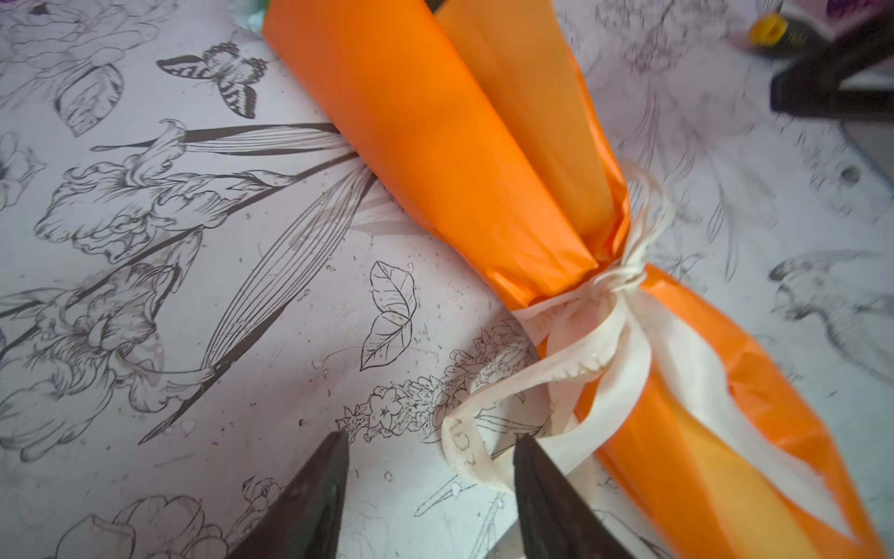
Measured from the fingertips, the cream ribbon strip is 93 millimetres away.
